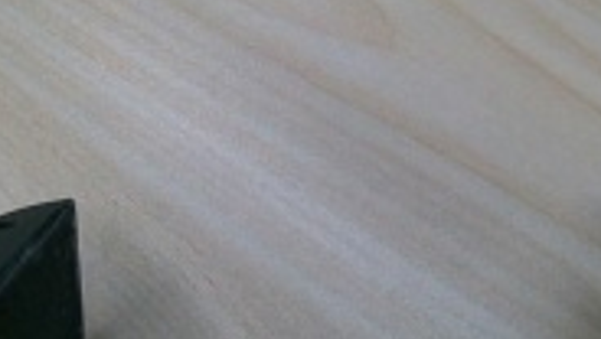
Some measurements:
lens-to-pixel (151,66) distance: 13.0 centimeters
sensor-to-pixel (321,154) distance: 12.1 centimeters
pixel (151,161) depth from viewpoint: 12.0 centimeters
nearest to cam (pixel (37,272)|pixel (432,158)): Pixel (37,272)
pixel (168,112) depth (from camera): 12.5 centimeters
distance pixel (321,154) to pixel (37,272): 5.8 centimeters
Distance (pixel (272,203), pixel (168,112)): 2.6 centimeters
pixel (151,161) to pixel (432,158) straight line: 4.8 centimeters
